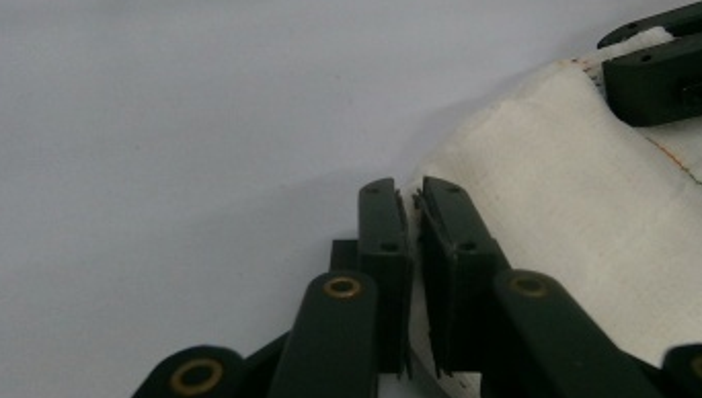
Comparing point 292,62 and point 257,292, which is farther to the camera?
point 292,62

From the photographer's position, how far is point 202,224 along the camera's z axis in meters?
0.113

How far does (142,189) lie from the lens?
0.373ft

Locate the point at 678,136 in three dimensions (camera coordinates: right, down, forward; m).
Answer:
(0.107, -0.020, 0.141)

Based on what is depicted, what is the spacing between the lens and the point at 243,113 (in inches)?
5.06

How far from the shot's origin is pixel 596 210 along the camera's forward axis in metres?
0.114

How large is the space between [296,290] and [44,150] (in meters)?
0.073

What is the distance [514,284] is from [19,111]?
0.413 ft

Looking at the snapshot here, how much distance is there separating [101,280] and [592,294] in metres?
0.113

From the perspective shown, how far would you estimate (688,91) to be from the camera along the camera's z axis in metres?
0.128

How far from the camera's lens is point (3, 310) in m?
0.097

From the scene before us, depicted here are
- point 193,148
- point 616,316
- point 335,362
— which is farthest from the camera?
point 193,148

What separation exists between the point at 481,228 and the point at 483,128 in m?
0.048

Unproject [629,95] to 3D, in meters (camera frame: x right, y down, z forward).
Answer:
(0.082, -0.031, 0.128)

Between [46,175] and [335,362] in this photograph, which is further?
[46,175]

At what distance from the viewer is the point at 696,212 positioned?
4.84 inches

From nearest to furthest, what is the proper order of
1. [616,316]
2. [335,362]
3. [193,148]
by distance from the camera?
[335,362], [616,316], [193,148]

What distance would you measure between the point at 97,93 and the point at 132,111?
0.036 ft

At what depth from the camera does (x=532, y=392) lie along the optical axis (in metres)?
0.055

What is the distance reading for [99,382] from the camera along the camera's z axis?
9.5 centimetres

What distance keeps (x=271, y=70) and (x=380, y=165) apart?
0.045 metres

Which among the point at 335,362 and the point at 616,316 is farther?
the point at 616,316

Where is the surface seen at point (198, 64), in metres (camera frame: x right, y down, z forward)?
(-0.045, -0.040, 0.133)
